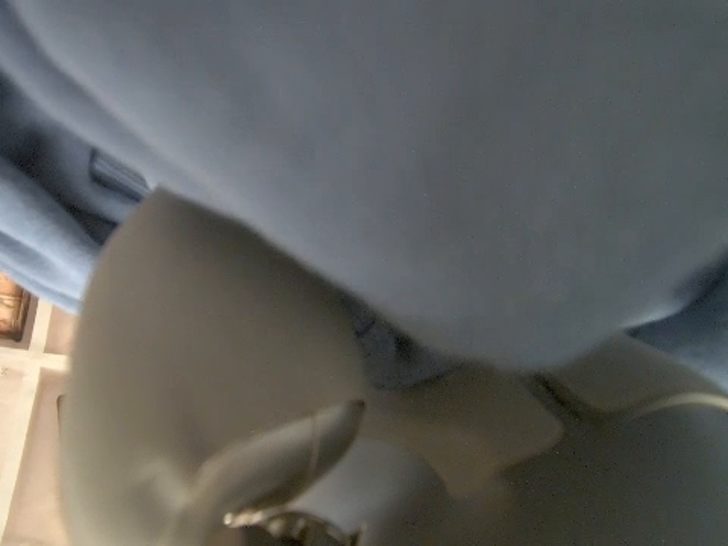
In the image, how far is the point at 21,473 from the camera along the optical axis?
36.8 cm

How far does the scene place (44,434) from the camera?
1.248 feet

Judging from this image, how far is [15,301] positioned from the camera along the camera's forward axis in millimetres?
388

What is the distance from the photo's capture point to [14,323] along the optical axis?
38.6 centimetres

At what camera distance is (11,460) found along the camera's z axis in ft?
1.205

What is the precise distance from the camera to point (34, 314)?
39.3cm

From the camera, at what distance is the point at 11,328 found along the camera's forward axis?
1.261ft

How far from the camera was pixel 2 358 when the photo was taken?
1.242ft
